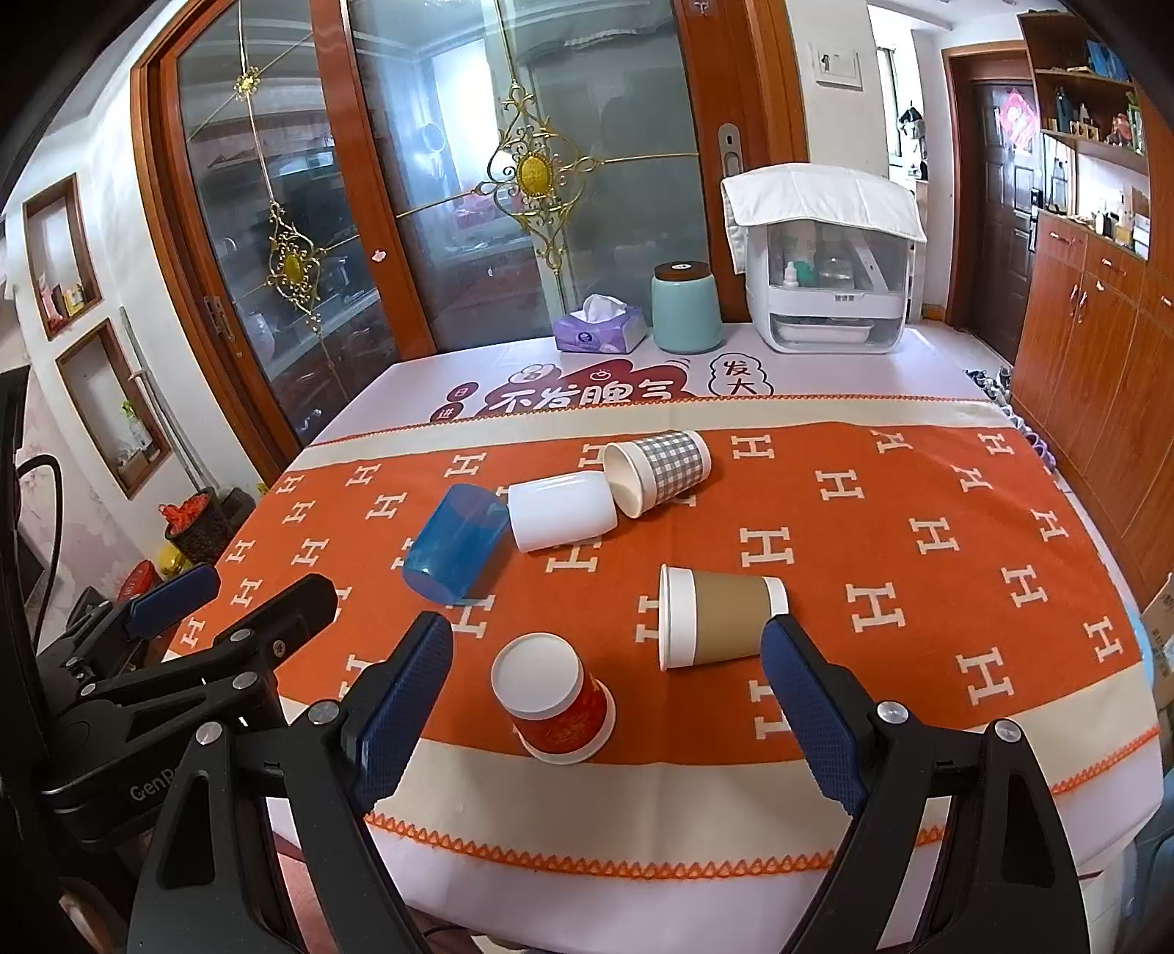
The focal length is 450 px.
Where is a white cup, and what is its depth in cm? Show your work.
Position in the image: (569, 508)
Edges: (511, 520), (612, 499)
Size in the image = √((612 − 511)² + (520 − 499)²) = 103 px
Real size ≈ 9.2 cm
Distance from the camera = focal length × real size / size in the image = 450 × 9.2 / 103 = 40.2 cm
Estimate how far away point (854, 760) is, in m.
0.065
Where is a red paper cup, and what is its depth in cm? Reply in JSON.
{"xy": [560, 710], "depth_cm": 23.7}
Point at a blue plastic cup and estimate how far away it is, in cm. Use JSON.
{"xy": [454, 544], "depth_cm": 38.8}
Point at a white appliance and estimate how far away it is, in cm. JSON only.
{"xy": [825, 243], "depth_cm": 54.4}
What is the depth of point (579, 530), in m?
0.407
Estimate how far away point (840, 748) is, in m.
0.071
